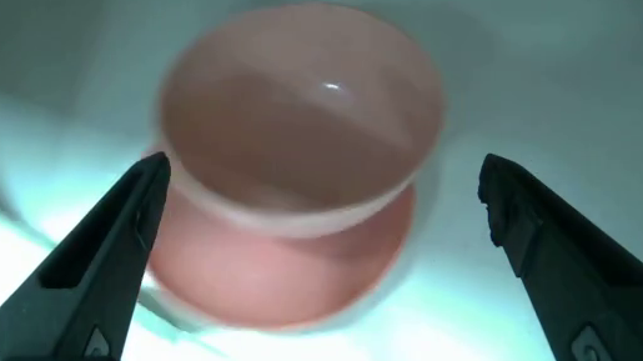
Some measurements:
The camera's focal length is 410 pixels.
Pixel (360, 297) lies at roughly 19.7 centimetres from the camera.
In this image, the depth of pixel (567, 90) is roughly 26.1 centimetres.
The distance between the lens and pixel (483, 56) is 27.8 centimetres.
